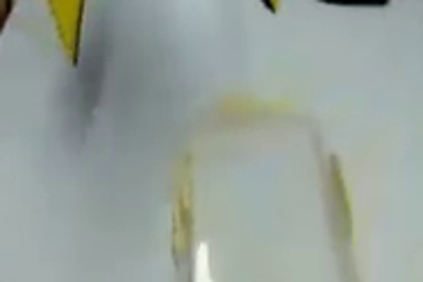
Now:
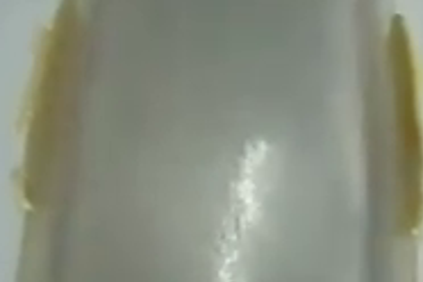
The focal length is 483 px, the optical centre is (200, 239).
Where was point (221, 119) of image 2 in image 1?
[240, 194]
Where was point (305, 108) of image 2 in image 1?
[277, 184]
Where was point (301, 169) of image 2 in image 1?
[280, 210]
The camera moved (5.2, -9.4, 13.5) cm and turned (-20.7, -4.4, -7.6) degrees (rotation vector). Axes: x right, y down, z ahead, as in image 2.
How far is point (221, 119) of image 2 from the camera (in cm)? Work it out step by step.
Same point in image 1: (240, 194)
Lens distortion: small
With the camera's turn undone = (240, 194) rotated by (20.7, 4.4, 7.6) degrees = (303, 12)
Disparity in y = 12 - 119 = -107 px
Pixels from centre = 12 - 239 = -227 px
Depth = (focal length * move down - pixels from centre * move ahead) / disparity = (483 * (-9.4) - (-227) * 13.5) / (-107) = (-4540.2 - (-3064.5)) / (-107) = -1475.7 / (-107) = 13.8 cm
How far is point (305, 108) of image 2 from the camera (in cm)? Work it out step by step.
Same point in image 1: (277, 184)
Lens distortion: too large to triangulate
Depth: about 13.7 cm
